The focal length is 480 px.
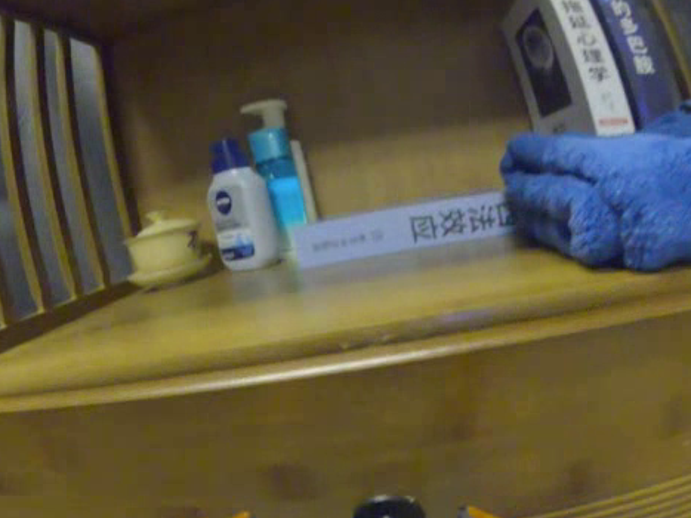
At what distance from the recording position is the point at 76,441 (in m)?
0.179

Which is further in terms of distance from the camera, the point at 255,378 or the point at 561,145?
the point at 561,145

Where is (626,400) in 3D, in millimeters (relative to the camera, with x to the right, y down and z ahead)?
(105, 56, 151)

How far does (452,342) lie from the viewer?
160mm

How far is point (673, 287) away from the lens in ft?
0.510

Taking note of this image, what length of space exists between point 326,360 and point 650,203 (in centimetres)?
13.9

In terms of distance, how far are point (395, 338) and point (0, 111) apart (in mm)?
445

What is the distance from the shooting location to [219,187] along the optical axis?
44.5 cm

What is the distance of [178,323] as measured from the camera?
0.257 meters

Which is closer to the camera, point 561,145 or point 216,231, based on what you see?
point 561,145

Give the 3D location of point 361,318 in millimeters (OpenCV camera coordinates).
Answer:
(6, 26, 183)

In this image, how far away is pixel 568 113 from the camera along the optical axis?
0.382 meters

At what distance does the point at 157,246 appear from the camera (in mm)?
451

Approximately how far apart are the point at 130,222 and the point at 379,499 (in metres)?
0.489

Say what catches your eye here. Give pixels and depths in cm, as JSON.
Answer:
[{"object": "closed drawer", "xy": [426, 437], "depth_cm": 16.1}]

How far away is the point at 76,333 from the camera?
30.5 centimetres

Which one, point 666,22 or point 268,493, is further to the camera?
point 666,22
